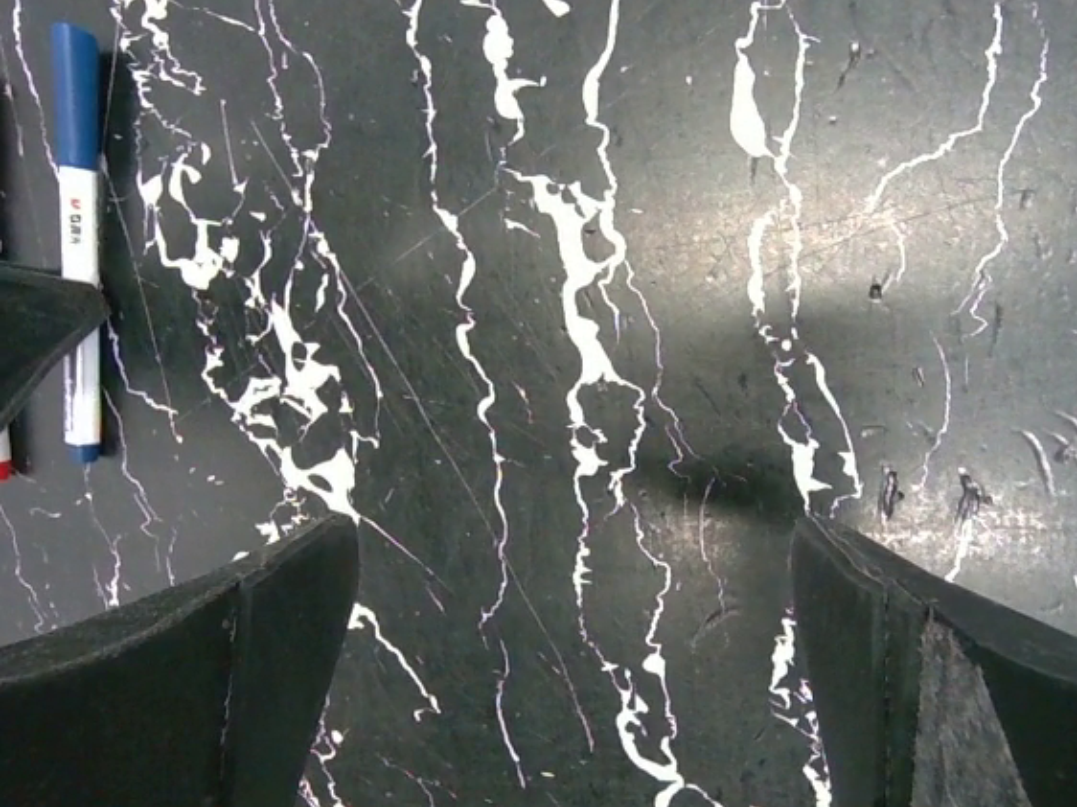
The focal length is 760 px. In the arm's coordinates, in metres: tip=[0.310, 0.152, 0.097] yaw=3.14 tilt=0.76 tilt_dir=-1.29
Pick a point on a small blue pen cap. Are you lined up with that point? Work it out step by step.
Small blue pen cap: at (73, 48)
Spot straight below the gripper: (650, 457)
Offset right in the picture ≈ -0.178 m
Offset up in the picture ≈ 0.123 m
Picture right, in the arm's axes = (cos(yaw), sin(yaw)) = (cos(3.14), sin(3.14)) = (-1.000, 0.002)
Picture up, in the arm's axes = (-sin(yaw), cos(yaw)) = (-0.002, -1.000)
Move = offset right × picture right + offset up × picture up = -0.178 × (-1.000, 0.002) + 0.123 × (-0.002, -1.000) = (0.178, -0.123) m
Goal = tip + move = (0.310, 0.152) + (0.178, -0.123) = (0.488, 0.029) m
Length of the move = √(0.178² + (-0.123)²) = 0.216 m
Lined up (within 0.02 m)? 0.216 ≥ 0.02, so no
